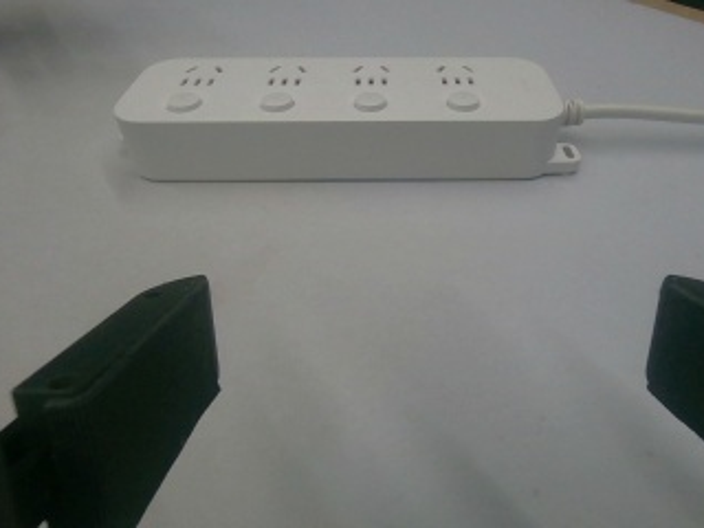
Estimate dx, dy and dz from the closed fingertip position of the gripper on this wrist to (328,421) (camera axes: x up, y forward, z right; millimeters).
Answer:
(-39, 32, -22)

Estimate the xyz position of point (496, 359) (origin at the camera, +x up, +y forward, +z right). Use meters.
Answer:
(-0.032, 0.155, 0.048)

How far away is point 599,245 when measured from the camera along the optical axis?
0.191 metres

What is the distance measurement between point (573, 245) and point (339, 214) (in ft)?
0.325

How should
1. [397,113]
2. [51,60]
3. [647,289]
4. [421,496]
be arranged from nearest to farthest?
[421,496], [647,289], [397,113], [51,60]

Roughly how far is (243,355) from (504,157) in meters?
0.142

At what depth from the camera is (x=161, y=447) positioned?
7.4 centimetres

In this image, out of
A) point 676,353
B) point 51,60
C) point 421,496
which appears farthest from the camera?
point 51,60

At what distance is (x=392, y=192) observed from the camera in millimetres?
220

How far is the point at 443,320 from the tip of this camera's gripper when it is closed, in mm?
60

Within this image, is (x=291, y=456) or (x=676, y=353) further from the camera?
(x=291, y=456)

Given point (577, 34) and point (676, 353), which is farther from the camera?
point (577, 34)

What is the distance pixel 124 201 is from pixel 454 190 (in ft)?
0.495

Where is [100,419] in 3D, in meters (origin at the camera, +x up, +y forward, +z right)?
(-0.019, 0.060, -0.031)

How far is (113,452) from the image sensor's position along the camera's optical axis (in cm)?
6.3

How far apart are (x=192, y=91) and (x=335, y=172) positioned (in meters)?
0.079

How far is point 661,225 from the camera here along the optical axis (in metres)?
0.197

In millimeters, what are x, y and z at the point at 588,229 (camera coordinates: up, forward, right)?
(15, 197, 101)

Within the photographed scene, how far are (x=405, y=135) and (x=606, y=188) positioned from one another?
0.098m

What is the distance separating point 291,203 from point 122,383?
0.519 feet

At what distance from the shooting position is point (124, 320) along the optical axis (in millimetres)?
76

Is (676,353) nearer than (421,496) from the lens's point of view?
Yes

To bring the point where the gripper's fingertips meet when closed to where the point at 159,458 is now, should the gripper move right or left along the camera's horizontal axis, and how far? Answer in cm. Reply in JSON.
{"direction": "left", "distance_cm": 4.5}

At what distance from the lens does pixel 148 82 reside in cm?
23.7

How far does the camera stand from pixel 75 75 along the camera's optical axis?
0.316 m

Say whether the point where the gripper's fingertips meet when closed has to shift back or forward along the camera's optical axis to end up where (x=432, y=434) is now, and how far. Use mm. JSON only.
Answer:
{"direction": "forward", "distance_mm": 27}

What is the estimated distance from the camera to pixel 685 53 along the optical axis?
0.319 meters
